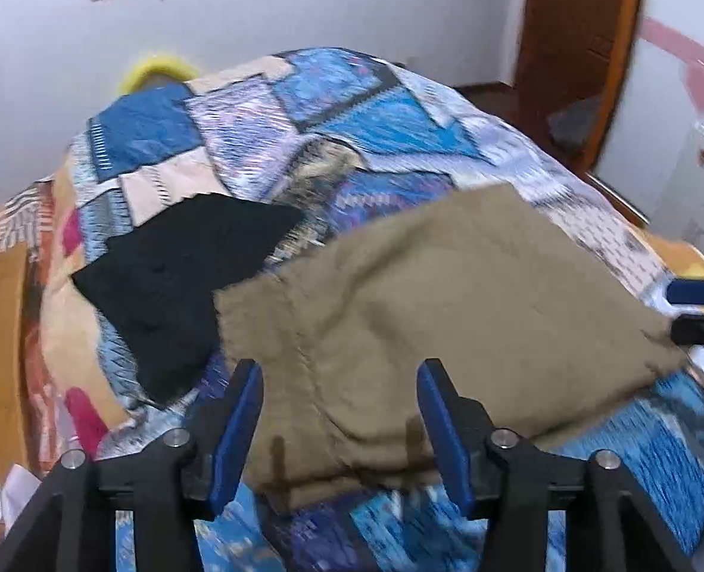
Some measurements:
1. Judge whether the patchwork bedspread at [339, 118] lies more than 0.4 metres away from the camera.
yes
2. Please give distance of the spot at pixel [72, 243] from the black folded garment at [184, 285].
0.233 metres
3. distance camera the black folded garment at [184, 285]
0.398 metres
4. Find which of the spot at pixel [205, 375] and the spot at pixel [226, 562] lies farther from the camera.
the spot at pixel [205, 375]
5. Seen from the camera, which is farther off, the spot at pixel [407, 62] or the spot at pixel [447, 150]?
the spot at pixel [407, 62]
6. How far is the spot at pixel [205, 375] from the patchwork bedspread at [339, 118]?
0.517 metres
